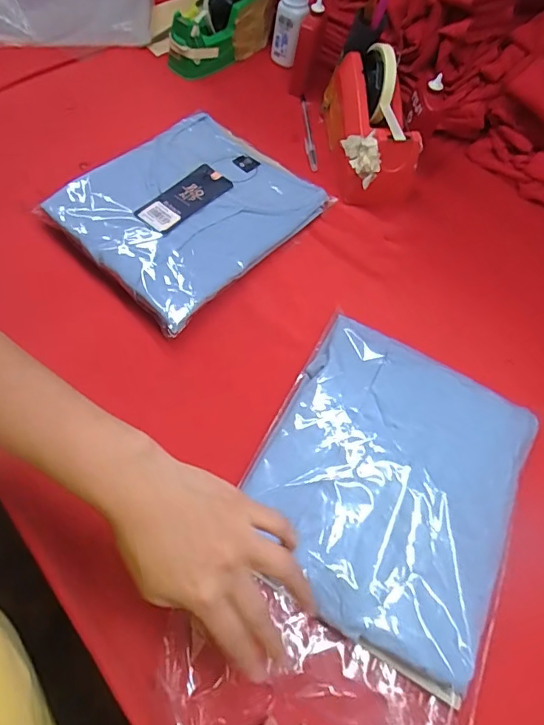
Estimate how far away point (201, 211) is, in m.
0.526
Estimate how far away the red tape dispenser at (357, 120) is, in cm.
58.6
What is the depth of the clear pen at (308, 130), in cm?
64.1
